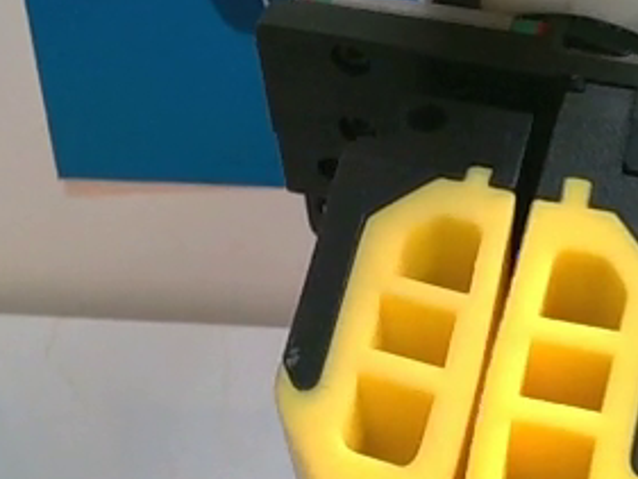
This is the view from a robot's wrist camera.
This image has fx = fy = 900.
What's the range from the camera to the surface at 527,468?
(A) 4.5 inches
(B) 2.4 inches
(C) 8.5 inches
A
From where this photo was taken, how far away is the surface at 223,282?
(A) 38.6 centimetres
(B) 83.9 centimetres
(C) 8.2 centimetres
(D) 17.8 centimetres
B
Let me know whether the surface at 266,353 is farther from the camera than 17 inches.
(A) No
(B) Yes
B
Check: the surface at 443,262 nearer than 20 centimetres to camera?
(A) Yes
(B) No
A
